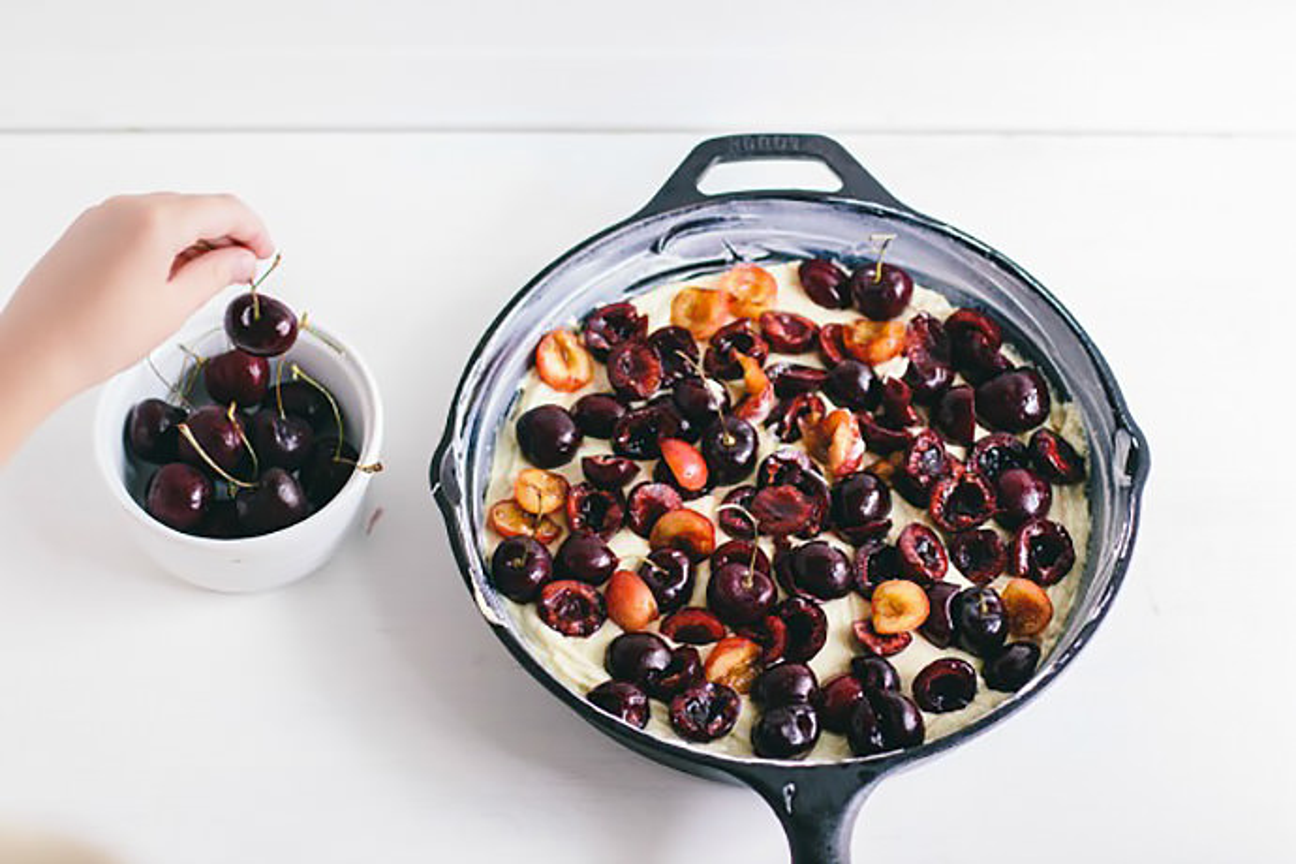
**Question:** Distance of the skillet handle at x=767, y=151 from the lens?
**Answer:** Approximately 84.7 centimetres.

**Question:** How much distance separates the camera from the dark red cherry at x=1013, y=401?
**Answer:** Approximately 81.9 centimetres.

**Question:** What's the minimum gripper opening that fits around the white ceramic bowl?
**Answer:** Approximately 9.9 centimetres.

